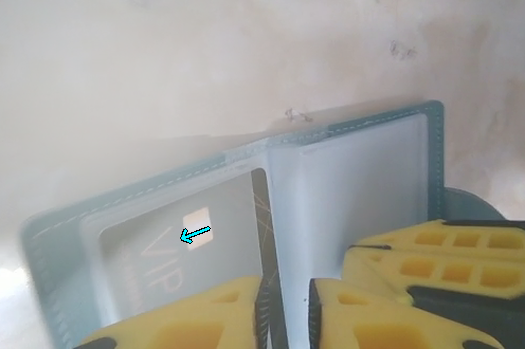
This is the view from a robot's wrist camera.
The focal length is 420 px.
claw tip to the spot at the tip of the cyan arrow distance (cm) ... 4.2
